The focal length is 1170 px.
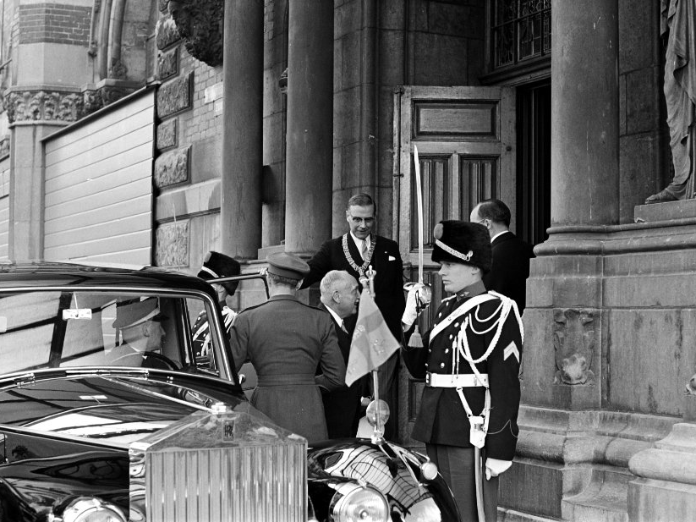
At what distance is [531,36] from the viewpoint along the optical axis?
10364mm

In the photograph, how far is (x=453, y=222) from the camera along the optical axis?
18.2 ft

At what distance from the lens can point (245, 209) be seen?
12.2 metres

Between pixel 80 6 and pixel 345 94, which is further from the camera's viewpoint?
pixel 80 6

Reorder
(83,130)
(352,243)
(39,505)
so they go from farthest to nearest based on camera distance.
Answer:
(83,130) → (352,243) → (39,505)

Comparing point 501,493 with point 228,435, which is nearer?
point 228,435

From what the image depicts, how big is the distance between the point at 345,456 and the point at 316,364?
1.32 metres

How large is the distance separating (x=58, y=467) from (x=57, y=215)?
17.4 metres

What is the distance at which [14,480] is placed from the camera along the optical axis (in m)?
4.37

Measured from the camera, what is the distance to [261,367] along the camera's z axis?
5960mm

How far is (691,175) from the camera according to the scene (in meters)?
7.07

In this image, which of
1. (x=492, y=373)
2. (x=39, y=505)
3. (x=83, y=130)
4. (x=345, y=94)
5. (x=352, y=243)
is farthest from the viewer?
(x=83, y=130)

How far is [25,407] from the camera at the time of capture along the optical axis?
4.85 m

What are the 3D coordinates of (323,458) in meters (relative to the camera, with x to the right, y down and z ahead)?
(-0.10, 0.81, 4.78)

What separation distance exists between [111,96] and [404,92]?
1013cm

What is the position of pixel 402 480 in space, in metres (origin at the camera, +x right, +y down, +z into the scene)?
(0.22, 0.90, 4.77)

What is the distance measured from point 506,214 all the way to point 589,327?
1002 mm

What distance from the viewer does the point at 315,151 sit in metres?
10.9

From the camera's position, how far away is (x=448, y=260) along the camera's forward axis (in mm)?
5446

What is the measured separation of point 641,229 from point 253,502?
380cm

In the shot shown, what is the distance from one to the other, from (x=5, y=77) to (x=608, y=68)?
1862 centimetres

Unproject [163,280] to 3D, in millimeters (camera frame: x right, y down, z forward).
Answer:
(-898, 95, 5682)

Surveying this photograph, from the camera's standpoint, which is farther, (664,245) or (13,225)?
(13,225)
